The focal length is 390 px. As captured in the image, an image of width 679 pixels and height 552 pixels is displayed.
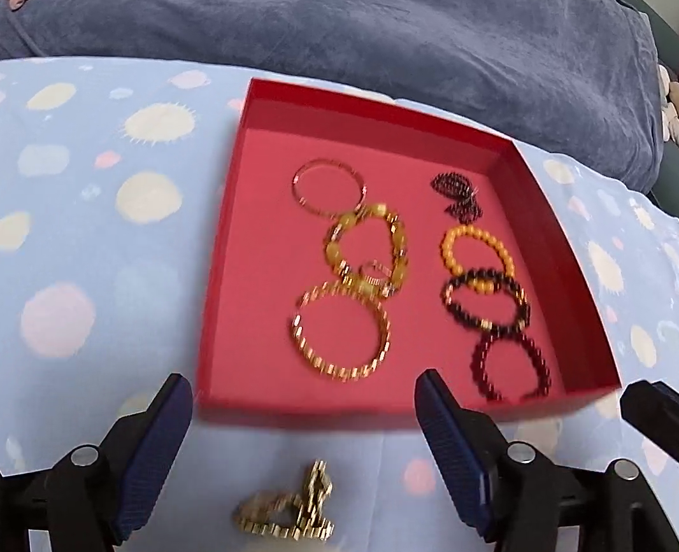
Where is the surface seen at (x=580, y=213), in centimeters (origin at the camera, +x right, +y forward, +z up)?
(28.0, 38.7, 7.0)

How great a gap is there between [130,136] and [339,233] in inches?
7.36

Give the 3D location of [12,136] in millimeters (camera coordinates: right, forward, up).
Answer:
(-278, 233, 122)

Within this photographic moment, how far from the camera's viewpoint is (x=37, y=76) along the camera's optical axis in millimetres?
290

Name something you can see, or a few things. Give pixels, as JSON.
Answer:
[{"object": "red tray", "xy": [230, 240]}, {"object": "crumpled gold chain bracelet", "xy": [291, 505]}]

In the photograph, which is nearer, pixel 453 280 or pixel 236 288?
pixel 236 288

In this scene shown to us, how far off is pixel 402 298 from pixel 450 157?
0.167 m

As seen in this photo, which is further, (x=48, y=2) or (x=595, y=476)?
(x=48, y=2)

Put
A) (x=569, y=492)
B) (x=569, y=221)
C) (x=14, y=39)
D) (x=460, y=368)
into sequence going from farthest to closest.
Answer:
(x=14, y=39), (x=569, y=221), (x=460, y=368), (x=569, y=492)

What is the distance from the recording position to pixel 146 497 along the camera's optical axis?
2.79 inches

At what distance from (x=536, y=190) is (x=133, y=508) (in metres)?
0.332

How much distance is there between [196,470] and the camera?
0.156 metres

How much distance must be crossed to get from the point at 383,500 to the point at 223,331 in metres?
0.121

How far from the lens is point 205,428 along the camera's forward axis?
0.169 metres

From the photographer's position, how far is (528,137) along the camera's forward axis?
0.853 metres

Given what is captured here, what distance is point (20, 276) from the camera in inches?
6.97

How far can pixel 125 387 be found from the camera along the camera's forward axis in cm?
16.7

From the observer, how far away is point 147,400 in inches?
6.58
